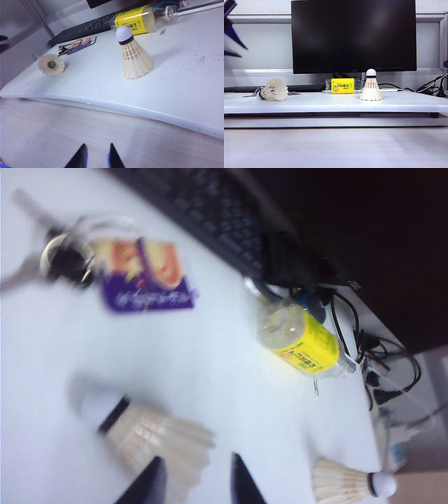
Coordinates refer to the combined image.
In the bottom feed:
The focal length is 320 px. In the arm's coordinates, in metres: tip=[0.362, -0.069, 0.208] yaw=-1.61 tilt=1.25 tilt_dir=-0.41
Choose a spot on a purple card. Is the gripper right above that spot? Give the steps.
Purple card: at (143, 279)
Where the gripper would land: (23, 494)
Offset right in the image ≈ 0.030 m
Offset up in the image ≈ 0.170 m
Image right, in the arm's axes = (cos(yaw), sin(yaw)) = (cos(-1.61), sin(-1.61)) = (-0.039, -0.999)
Image up, in the arm's axes = (-sin(yaw), cos(yaw)) = (0.999, -0.039)
Move = offset right × image right + offset up × image up = 0.030 × (-0.039, -0.999) + 0.170 × (0.999, -0.039) = (0.169, -0.037) m
Target = tip + move = (0.362, -0.069) + (0.169, -0.037) = (0.531, -0.106) m
Distance to move = √(0.169² + (-0.037)²) = 0.173 m
Lined up (within 0.02 m)? 0.173 ≥ 0.02, so no
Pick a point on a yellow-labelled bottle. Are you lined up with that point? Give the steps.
Yellow-labelled bottle: at (304, 340)
Where the gripper would land: (23, 494)
Offset right in the image ≈ 0.223 m
Offset up in the image ≈ 0.184 m
Image right, in the arm's axes = (cos(yaw), sin(yaw)) = (cos(-1.61), sin(-1.61)) = (-0.039, -0.999)
Image up, in the arm's axes = (-sin(yaw), cos(yaw)) = (0.999, -0.039)
Move = offset right × image right + offset up × image up = 0.223 × (-0.039, -0.999) + 0.184 × (0.999, -0.039) = (0.175, -0.230) m
Target = tip + move = (0.362, -0.069) + (0.175, -0.230) = (0.537, -0.299) m
Distance to move = √(0.175² + (-0.230)²) = 0.289 m
Lined up (within 0.02 m)? 0.289 ≥ 0.02, so no
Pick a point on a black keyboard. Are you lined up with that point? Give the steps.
Black keyboard: at (203, 210)
Where the gripper would land: (23, 494)
Offset right in the image ≈ 0.066 m
Offset up in the image ≈ 0.279 m
Image right, in the arm's axes = (cos(yaw), sin(yaw)) = (cos(-1.61), sin(-1.61)) = (-0.039, -0.999)
Image up, in the arm's axes = (-sin(yaw), cos(yaw)) = (0.999, -0.039)
Move = offset right × image right + offset up × image up = 0.066 × (-0.039, -0.999) + 0.279 × (0.999, -0.039) = (0.276, -0.077) m
Target = tip + move = (0.362, -0.069) + (0.276, -0.077) = (0.638, -0.146) m
Distance to move = √(0.276² + (-0.077)²) = 0.287 m
Lined up (within 0.02 m)? 0.287 ≥ 0.02, so no
